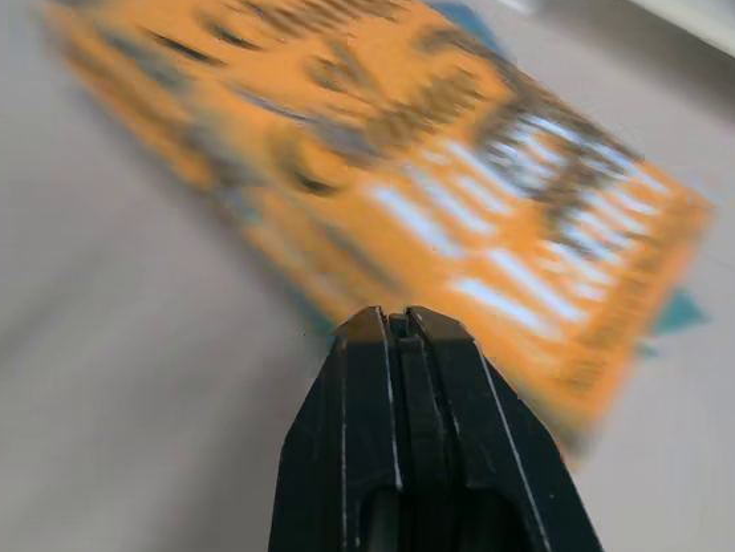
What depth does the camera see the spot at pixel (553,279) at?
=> 16.1 cm.
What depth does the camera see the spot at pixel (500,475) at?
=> 5.9 cm.
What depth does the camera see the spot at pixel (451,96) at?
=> 19.1 cm.
